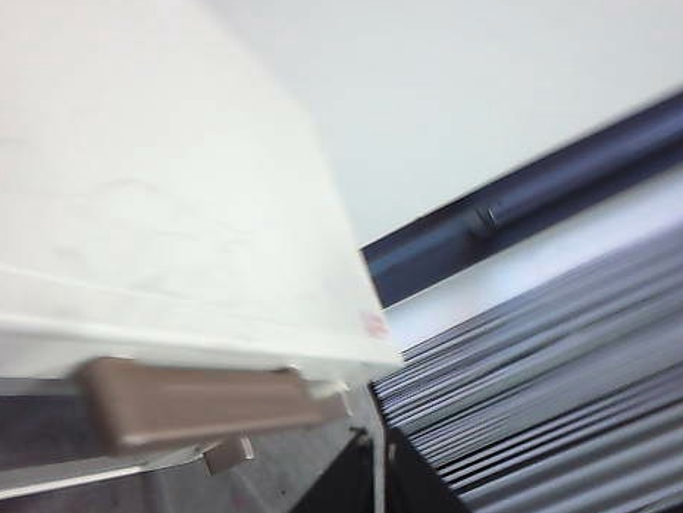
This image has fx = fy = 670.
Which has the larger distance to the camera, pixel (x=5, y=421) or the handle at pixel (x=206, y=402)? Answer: Pixel (x=5, y=421) sits farther back.
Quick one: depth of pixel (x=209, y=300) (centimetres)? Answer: Approximately 23.2 centimetres.
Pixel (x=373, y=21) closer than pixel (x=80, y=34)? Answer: no
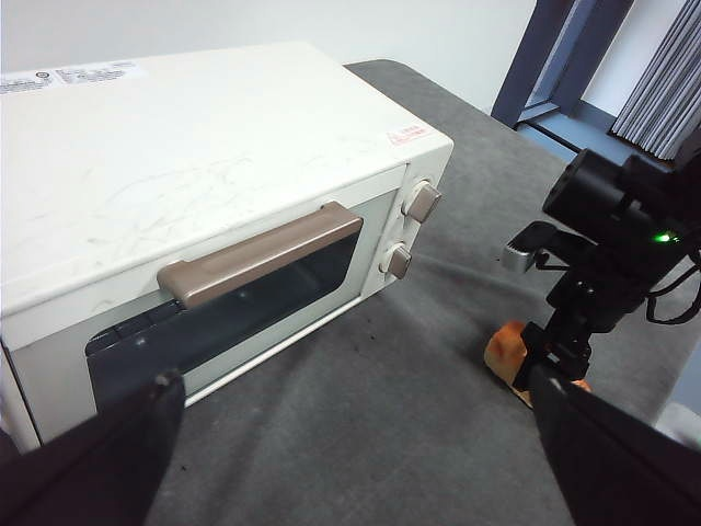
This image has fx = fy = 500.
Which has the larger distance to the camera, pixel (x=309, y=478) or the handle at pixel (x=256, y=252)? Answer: Pixel (x=309, y=478) sits farther back.
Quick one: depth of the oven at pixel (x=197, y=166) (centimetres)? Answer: Approximately 32.4 centimetres.
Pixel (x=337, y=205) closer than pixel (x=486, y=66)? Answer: yes
